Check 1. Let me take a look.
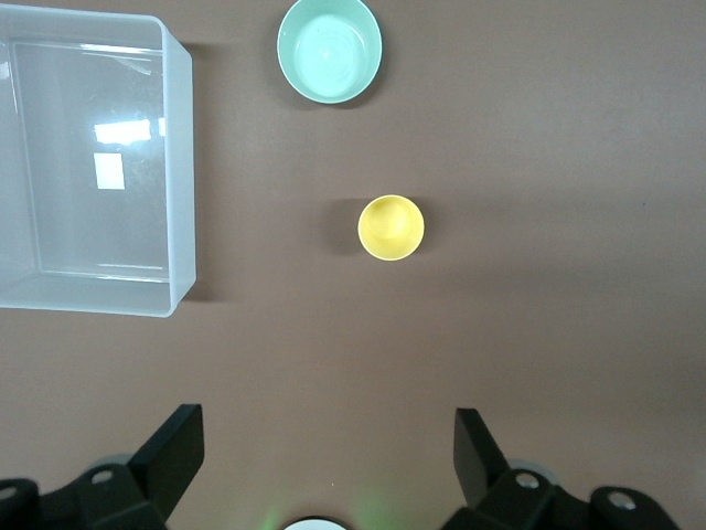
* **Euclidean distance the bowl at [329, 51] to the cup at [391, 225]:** 23.1 cm
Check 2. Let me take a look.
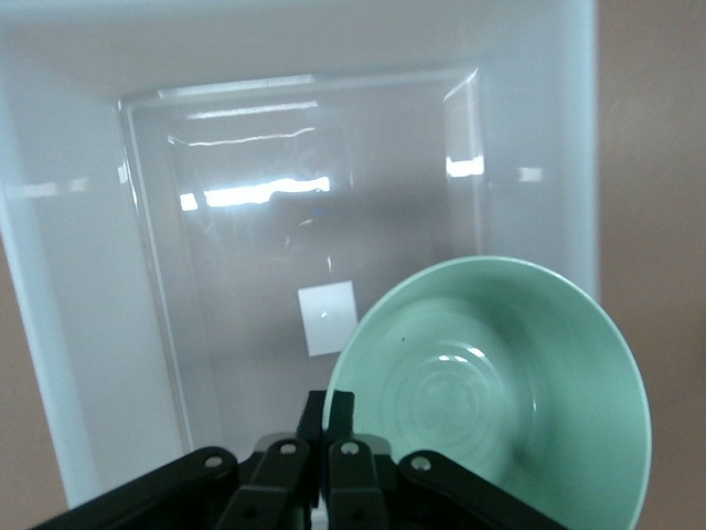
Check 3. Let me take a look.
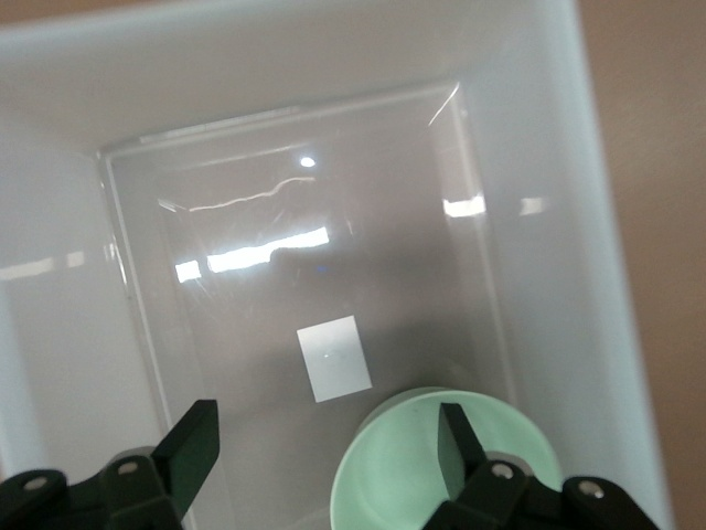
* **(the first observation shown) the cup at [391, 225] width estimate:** 8.4 cm
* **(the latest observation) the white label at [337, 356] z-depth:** 26.1 cm
